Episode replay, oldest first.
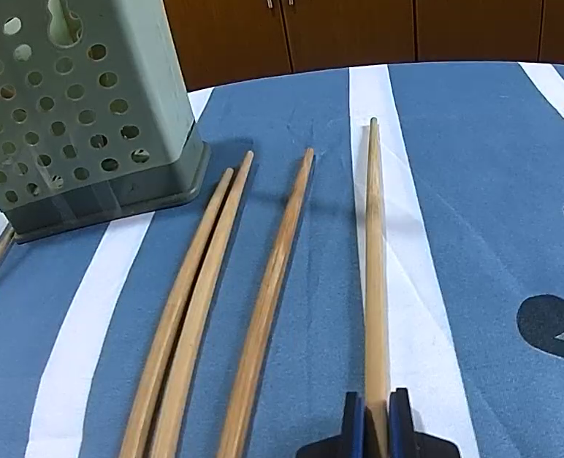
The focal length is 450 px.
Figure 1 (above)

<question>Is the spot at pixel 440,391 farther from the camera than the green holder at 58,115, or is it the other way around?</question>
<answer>I think the green holder at 58,115.</answer>
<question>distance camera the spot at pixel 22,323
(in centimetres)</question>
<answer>About 18.9 centimeters.</answer>
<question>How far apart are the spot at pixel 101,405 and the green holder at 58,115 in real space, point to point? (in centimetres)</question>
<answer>Close to 13.2 centimeters.</answer>
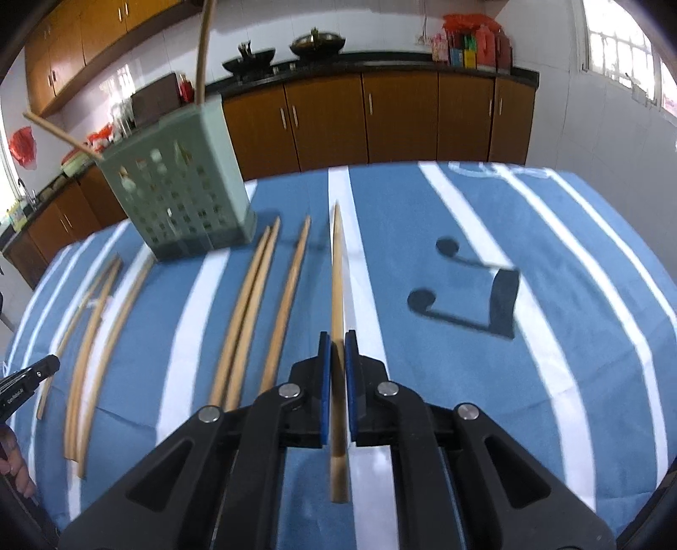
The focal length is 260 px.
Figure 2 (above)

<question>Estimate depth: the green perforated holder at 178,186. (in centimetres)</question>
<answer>Approximately 19.0 centimeters.</answer>
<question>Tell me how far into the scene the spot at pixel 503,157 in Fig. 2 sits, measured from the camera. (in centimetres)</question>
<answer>Close to 132.0 centimeters.</answer>
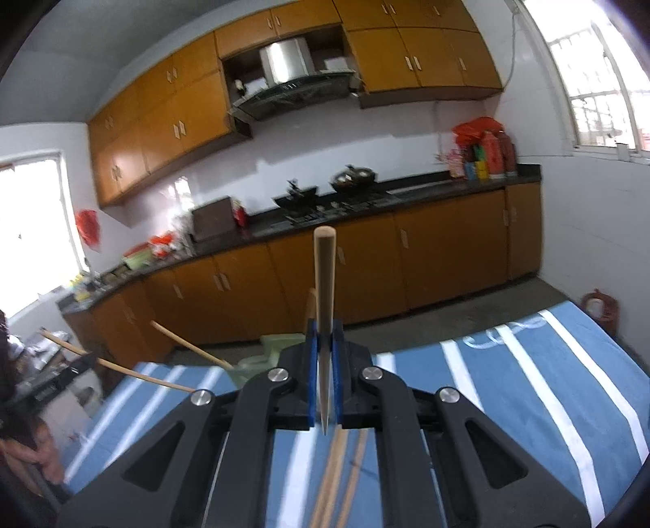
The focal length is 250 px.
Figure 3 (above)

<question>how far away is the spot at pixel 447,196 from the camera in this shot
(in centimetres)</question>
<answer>It's 128.0 centimeters away.</answer>
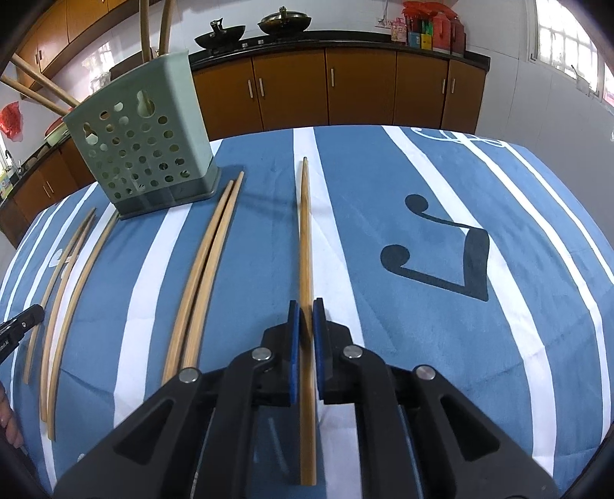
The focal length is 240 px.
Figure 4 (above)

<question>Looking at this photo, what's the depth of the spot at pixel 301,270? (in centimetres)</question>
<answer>The depth is 14.5 centimeters.</answer>
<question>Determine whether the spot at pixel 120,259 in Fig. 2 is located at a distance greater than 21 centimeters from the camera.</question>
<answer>yep</answer>
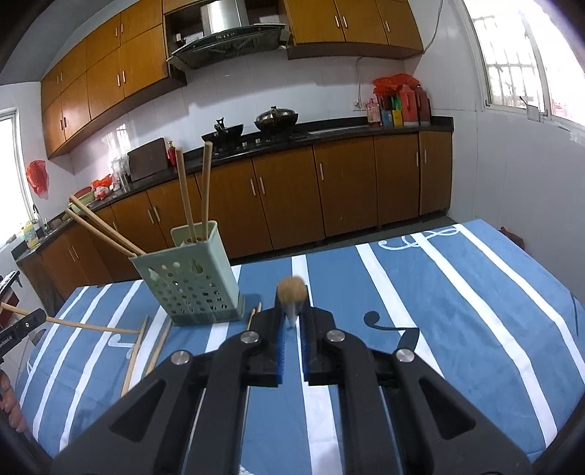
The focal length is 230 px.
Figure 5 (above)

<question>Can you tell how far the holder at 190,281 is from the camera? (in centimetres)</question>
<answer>Roughly 27.6 centimeters from the viewpoint.</answer>
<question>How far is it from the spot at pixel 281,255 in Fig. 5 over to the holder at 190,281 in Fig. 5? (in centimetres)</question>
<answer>They're about 132.8 centimeters apart.</answer>
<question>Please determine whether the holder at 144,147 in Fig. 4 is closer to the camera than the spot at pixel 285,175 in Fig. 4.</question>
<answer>yep</answer>
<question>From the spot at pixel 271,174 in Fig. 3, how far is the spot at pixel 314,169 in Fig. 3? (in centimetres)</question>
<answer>Just about 33.9 centimeters.</answer>
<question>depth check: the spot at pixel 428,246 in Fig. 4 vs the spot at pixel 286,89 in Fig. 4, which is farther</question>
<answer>The spot at pixel 286,89 in Fig. 4 is the farther one.</answer>
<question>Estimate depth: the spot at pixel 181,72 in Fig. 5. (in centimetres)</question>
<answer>I'd say 128.2 centimeters.</answer>
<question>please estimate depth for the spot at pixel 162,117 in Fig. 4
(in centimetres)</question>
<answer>Approximately 13.9 centimeters.</answer>
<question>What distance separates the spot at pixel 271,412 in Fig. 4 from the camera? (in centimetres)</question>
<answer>That's 9.4 centimeters.</answer>
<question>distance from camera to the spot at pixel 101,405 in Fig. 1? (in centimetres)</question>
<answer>Roughly 14.5 centimeters.</answer>
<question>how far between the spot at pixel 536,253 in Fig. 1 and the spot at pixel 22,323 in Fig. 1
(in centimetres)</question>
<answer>I'd say 23.1 centimeters.</answer>
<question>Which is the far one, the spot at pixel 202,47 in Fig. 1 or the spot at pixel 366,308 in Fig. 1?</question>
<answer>The spot at pixel 202,47 in Fig. 1 is the farther one.</answer>
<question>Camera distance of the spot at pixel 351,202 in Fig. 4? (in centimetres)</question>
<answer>Looks like 18.9 centimeters.</answer>
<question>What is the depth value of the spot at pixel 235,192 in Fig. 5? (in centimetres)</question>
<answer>It's about 135.5 centimeters away.</answer>
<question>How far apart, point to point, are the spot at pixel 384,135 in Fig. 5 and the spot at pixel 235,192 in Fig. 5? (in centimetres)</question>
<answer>My estimate is 104.3 centimeters.</answer>
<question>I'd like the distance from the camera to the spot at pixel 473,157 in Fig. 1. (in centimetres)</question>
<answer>Looks like 20.9 centimeters.</answer>
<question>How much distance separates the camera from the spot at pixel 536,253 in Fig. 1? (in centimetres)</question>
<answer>The spot at pixel 536,253 in Fig. 1 sits about 15.3 centimeters away.</answer>
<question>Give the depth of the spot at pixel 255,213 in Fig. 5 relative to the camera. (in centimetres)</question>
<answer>Roughly 144.0 centimeters from the viewpoint.</answer>
